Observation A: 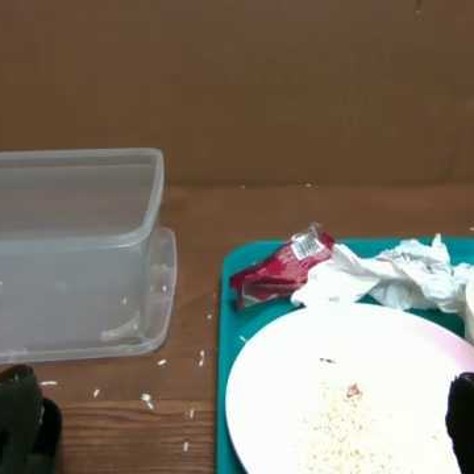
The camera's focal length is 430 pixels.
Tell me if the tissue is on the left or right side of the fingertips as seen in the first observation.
right
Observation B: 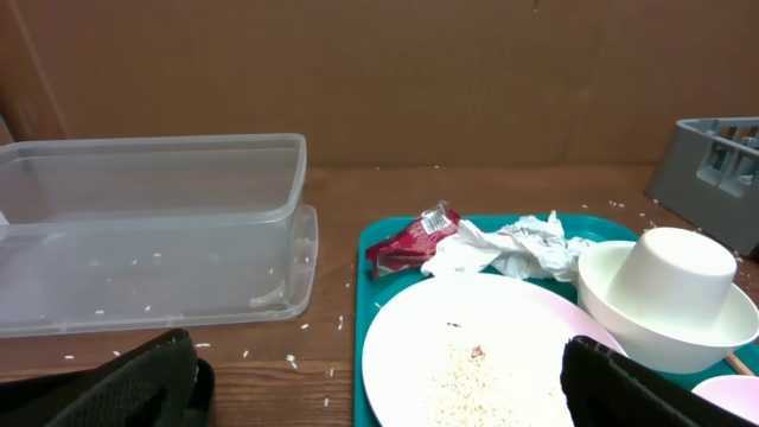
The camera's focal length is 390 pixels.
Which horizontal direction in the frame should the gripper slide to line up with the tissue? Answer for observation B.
right
